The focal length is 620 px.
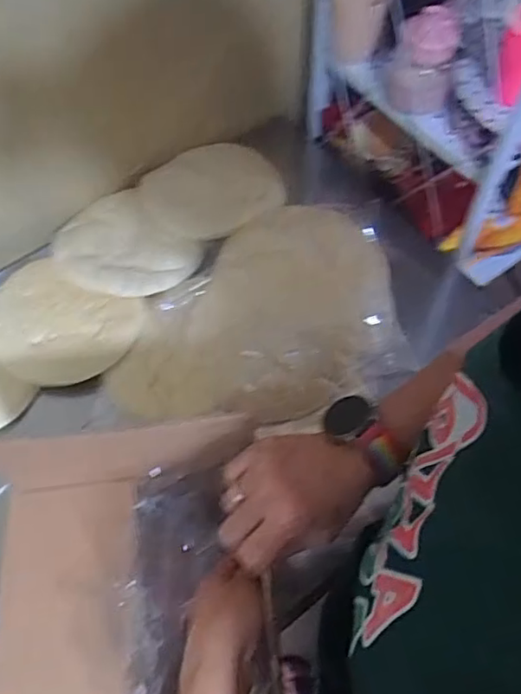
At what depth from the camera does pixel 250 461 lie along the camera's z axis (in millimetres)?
426

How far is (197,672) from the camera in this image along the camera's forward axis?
0.357m

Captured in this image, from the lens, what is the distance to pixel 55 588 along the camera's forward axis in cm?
51.0

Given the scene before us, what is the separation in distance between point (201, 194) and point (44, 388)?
34.0 cm

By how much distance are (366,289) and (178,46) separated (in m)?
0.404

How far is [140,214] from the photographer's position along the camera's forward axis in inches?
33.67

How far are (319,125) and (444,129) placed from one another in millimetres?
235

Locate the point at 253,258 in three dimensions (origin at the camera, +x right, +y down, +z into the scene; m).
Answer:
(-0.009, -0.110, 0.764)

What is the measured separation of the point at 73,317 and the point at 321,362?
0.323 meters

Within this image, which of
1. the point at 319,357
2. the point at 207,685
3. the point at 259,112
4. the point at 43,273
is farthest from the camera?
the point at 259,112

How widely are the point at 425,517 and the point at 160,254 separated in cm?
59.5

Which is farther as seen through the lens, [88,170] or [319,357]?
[88,170]

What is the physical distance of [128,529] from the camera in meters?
0.511

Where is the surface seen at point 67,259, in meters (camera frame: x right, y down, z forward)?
(-0.258, -0.117, 0.826)

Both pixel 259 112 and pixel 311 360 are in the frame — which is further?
pixel 259 112

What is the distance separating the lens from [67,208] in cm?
91.1

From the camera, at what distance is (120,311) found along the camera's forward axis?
31.17 inches

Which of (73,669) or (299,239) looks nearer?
(73,669)

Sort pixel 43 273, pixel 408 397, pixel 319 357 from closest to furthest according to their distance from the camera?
pixel 408 397, pixel 319 357, pixel 43 273

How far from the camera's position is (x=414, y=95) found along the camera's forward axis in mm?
789

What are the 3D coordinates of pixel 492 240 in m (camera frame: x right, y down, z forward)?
(0.412, -0.190, 1.092)

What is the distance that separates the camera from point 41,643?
1.596ft

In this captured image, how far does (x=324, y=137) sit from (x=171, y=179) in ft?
0.845
